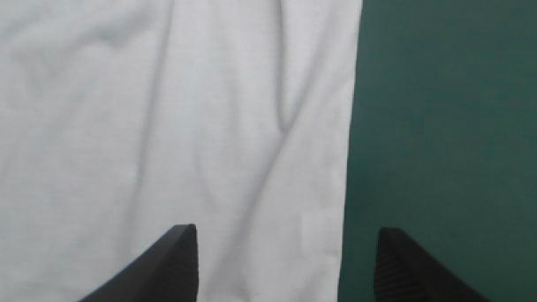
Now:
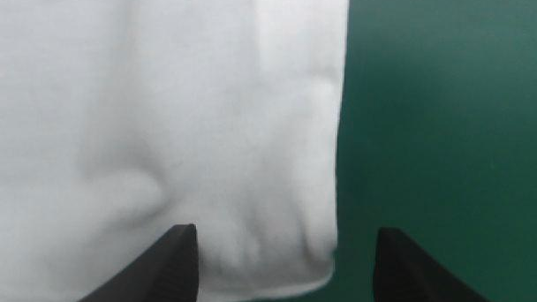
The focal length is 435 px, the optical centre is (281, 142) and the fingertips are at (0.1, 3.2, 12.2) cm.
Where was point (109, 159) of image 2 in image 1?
[223, 288]
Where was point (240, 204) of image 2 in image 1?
out of view
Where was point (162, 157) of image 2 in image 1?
[251, 288]
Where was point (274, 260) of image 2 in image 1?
out of view
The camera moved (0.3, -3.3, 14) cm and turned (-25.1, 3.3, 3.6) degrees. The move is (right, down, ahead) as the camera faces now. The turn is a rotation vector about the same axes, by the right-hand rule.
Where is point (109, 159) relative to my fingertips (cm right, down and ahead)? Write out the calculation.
Same point in image 1: (223, 288)
Lens distortion: small
Corrected for the turn = (223, 288) rotated by (25.1, -3.3, -3.6) degrees = (203, 97)
Disparity in x = 203 - 109 = 94 px
Pixels from centre = 203 - 281 = -78 px
Depth = (focal length × move right - pixels from centre × move ahead) / disparity = (435 × 0.3 - (-78) × 14) / 94 = (130.5 - (-1092)) / 94 = 1222.5 / 94 = 13.0 cm
Right of the camera = (x - centre x) × depth / focal length = (109 - 281) × 13.0 / 435 = -5.1 cm
Down from the camera = (y - centre y) × depth / focal length = (159 - 142) × 13.0 / 435 = 0.5 cm
Offset = (right, down, depth) - fingertips = (-5.1, 0.5, 13.0) - (0.1, 3.2, 12.2) = (-5.2, -2.7, 0.8) cm
Would the fingertips close on that exact spot? no
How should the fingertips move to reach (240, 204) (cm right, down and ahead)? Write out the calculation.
Same point in image 1: out of view, so can't triangulate
Depth by eye ≈ 13.0 cm
Right of the camera = (x - centre x) × depth / focal length = (240 - 281) × 13.0 / 435 = -1.2 cm
Down from the camera = (y - centre y) × depth / focal length = (204 - 142) × 13.0 / 435 = 1.9 cm
Offset = (right, down, depth) - fingertips = (-1.2, 1.9, 13.0) - (0.1, 3.2, 12.2) = (-1.3, -1.3, 0.8) cm
Would the fingertips close on that exact spot? maybe
